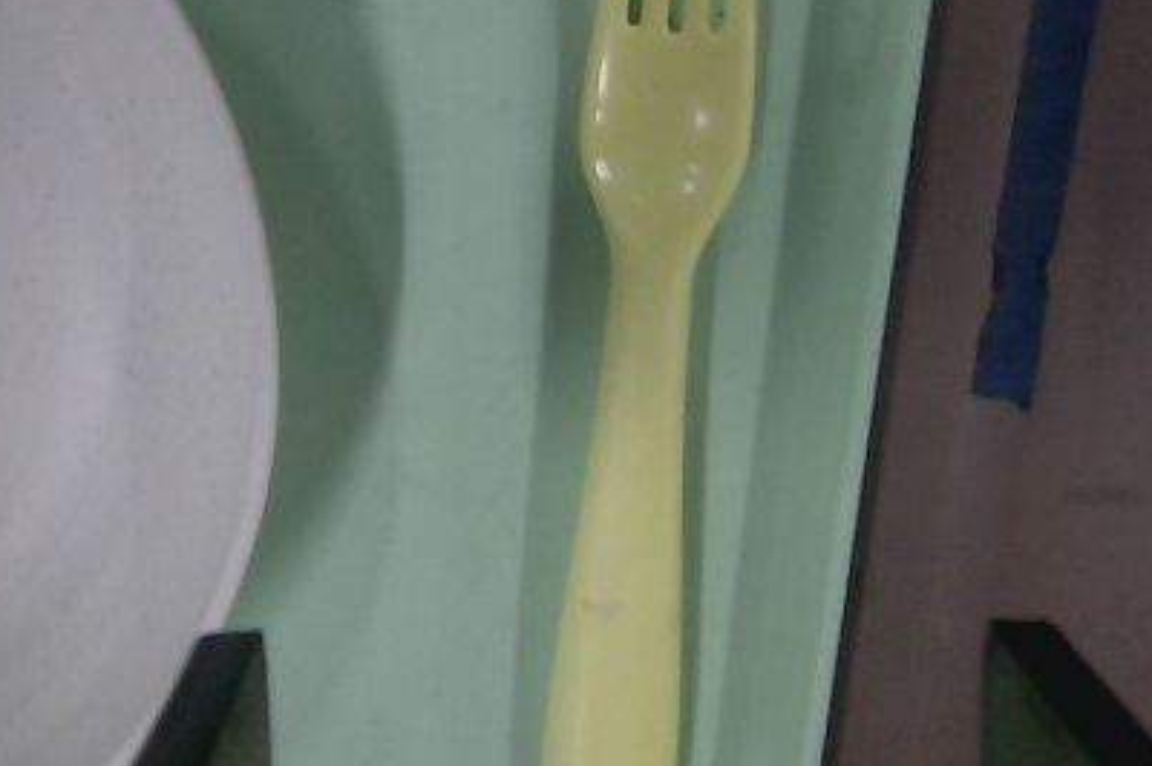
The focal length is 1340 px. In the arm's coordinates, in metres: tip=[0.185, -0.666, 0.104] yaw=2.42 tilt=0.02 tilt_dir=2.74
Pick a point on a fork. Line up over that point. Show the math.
Fork: at (666, 105)
Where the gripper would land: (571, 429)
Error right in the image ≈ 0.017 m
Error up in the image ≈ 0.064 m
Image right, in the arm's axes = (cos(yaw), sin(yaw)) = (cos(2.42), sin(2.42)) = (-0.751, 0.661)
Image up, in the arm's axes = (-sin(yaw), cos(yaw)) = (-0.661, -0.751)
Move = error right × image right + error up × image up = 0.017 × (-0.751, 0.661) + 0.064 × (-0.661, -0.751) = (-0.055, -0.037) m
Target = tip + move = (0.185, -0.666) + (-0.055, -0.037) = (0.130, -0.703) m
Length of the move = √((-0.055)² + (-0.037)²) = 0.066 m
Lined up before the move (within 0.02 m)? 0.066 ≥ 0.02, so no
